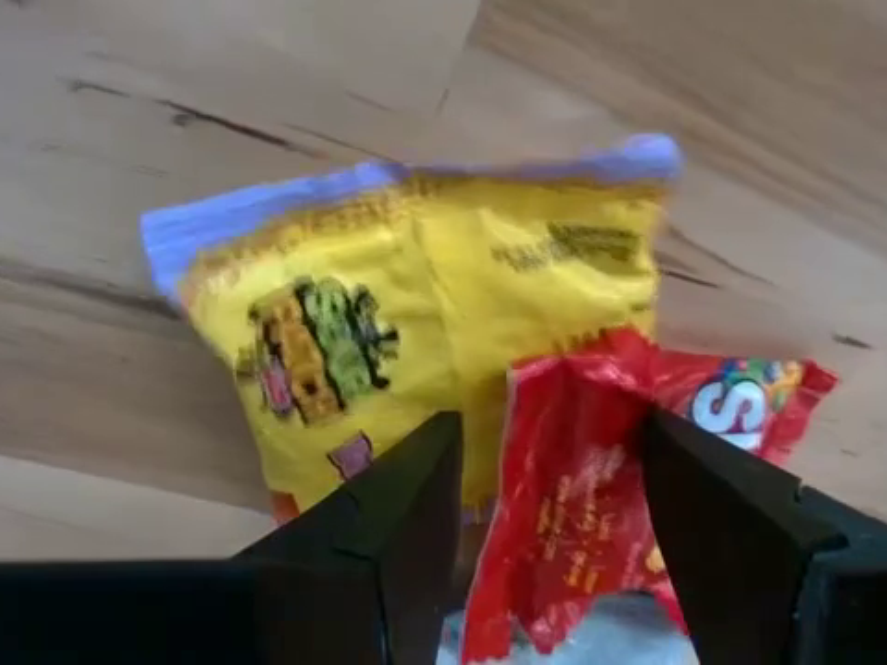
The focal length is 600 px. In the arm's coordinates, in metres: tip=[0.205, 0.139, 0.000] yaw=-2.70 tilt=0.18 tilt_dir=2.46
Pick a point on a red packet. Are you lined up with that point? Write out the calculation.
Red packet: at (575, 499)
Spot straight below the gripper: (560, 435)
Gap right in the picture: about 0.002 m
Gap up in the picture: about -0.011 m
Picture right, in the arm's axes = (cos(yaw), sin(yaw)) = (cos(-2.70), sin(-2.70)) = (-0.904, -0.427)
Picture up, in the arm's axes = (-sin(yaw), cos(yaw)) = (0.427, -0.904)
Move = gap right * picture right + gap up * picture up = 0.002 * (-0.904, -0.427) + (-0.011) * (0.427, -0.904) = (-0.007, 0.009) m
Target = tip + move = (0.205, 0.139) + (-0.007, 0.009) = (0.198, 0.148) m
Length of the move = sqrt((-0.007)^2 + 0.009^2) = 0.011 m
Lined up (within 0.02 m)? 0.011 < 0.02, so yes
